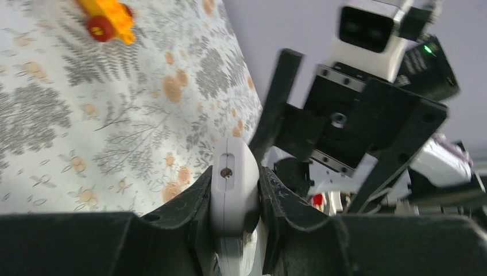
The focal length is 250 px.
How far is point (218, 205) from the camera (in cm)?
9.7
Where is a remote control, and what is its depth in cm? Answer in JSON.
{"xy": [232, 184], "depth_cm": 10.1}
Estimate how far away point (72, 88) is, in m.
0.259
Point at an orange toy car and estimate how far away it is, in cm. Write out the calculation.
Location: (109, 19)
Opposite edges: (87, 22), (133, 22)
Size in pixels = 133 − 87 = 46 px
Actual size ≈ 5.2 cm
Depth = focal length × actual size / size in pixels = 250 × 5.2 / 46 = 28.3 cm
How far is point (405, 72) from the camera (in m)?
0.239
